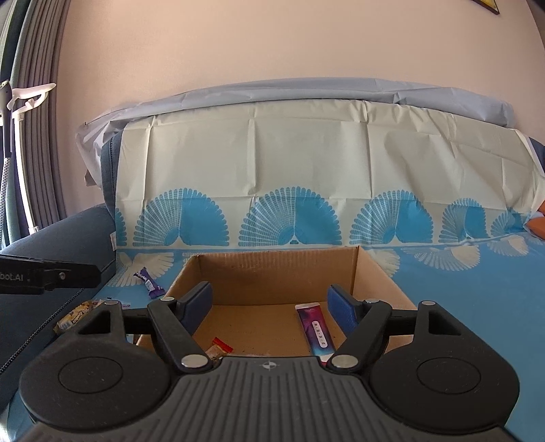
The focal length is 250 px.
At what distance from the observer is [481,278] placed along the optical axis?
0.458m

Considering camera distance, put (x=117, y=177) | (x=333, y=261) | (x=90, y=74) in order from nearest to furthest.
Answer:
(x=333, y=261), (x=117, y=177), (x=90, y=74)

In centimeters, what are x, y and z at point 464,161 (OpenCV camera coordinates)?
(65.4, -22.3, 64.9)

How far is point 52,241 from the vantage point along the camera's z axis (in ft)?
1.322

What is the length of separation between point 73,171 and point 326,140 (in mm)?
1009

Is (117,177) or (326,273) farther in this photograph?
(117,177)

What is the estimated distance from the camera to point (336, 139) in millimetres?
657

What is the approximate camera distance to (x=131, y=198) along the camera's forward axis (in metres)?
0.644

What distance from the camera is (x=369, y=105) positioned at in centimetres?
65.4

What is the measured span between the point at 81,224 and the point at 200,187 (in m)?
0.342

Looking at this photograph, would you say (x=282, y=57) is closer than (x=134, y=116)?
No

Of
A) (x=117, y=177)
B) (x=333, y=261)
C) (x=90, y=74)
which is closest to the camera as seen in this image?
(x=333, y=261)

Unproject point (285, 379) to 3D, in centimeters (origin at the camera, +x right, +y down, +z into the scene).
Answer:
(0.4, 3.5, 5.1)

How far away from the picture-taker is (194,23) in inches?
27.02

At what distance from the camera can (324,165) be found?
0.666 m

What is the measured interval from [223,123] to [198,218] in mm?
267

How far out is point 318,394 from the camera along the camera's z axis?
0.046 m

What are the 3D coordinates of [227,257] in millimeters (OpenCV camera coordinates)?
(-69, 48, 406)

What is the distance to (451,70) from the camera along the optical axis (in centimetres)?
71.0

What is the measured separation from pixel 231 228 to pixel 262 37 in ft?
2.223

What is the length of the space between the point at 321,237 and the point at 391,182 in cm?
25.9

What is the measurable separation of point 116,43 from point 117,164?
585 millimetres

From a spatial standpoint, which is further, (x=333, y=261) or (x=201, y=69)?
(x=201, y=69)
